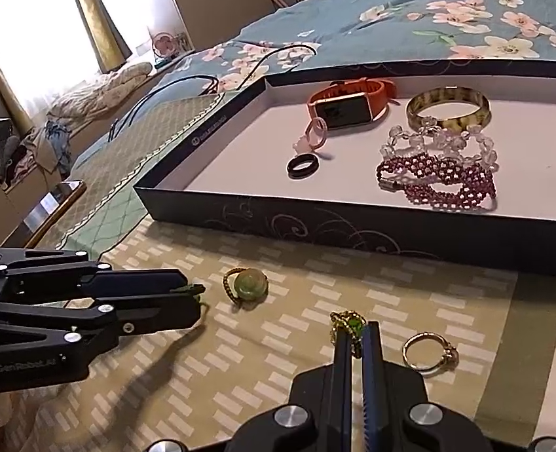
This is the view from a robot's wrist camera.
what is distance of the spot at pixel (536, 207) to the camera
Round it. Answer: About 17 centimetres.
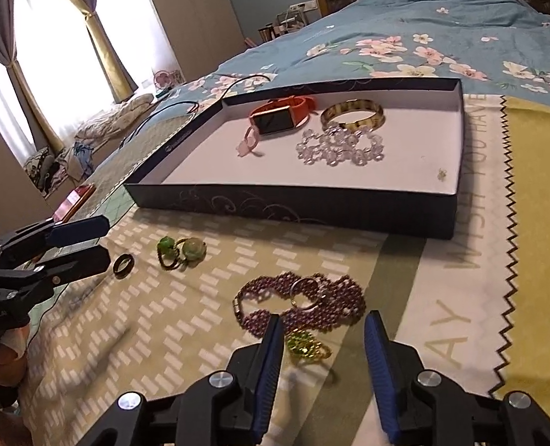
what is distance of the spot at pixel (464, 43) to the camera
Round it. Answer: About 68 centimetres.
